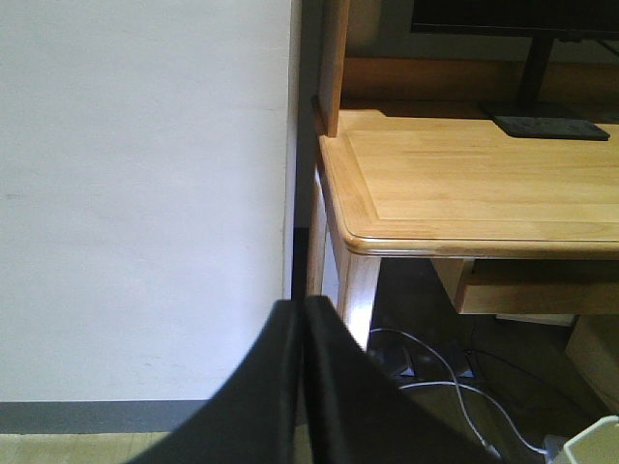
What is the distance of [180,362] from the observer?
3.252ft

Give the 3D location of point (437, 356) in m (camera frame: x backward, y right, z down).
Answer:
(-1.258, 0.358, 0.377)

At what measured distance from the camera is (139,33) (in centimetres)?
66.3

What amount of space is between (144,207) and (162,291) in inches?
7.10

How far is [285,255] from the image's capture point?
0.880 meters

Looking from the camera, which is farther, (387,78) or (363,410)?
(387,78)

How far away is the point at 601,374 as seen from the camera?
3.884 ft

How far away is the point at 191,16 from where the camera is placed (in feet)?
2.152

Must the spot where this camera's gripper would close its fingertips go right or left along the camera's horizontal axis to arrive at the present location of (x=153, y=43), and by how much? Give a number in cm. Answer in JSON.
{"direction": "left", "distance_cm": 20.5}

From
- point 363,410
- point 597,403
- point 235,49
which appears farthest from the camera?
point 597,403

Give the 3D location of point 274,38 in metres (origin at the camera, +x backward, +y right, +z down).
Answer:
(-0.675, -0.037, -0.245)

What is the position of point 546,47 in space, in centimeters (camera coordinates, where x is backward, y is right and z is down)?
(-85.8, 43.8, -29.2)

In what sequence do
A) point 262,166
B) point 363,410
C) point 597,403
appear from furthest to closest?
point 597,403
point 262,166
point 363,410

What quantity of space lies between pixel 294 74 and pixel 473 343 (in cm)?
95.5

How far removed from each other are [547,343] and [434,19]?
1.011 metres

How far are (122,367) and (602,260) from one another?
873mm

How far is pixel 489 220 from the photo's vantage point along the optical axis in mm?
560

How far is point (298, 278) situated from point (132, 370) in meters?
0.415

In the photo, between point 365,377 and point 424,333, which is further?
point 424,333

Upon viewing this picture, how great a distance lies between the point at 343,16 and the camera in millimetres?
675

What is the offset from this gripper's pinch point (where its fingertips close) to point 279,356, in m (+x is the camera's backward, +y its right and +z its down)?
(0.032, -0.004, -0.003)

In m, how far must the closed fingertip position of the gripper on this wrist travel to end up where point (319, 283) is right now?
0.903

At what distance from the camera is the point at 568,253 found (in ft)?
1.738

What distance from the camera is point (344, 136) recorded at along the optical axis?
0.774m

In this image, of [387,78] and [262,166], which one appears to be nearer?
[262,166]

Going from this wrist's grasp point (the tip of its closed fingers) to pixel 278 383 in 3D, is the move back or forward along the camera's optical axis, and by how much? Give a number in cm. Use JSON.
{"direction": "back", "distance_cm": 4.1}

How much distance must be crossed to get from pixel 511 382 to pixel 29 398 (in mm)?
1127
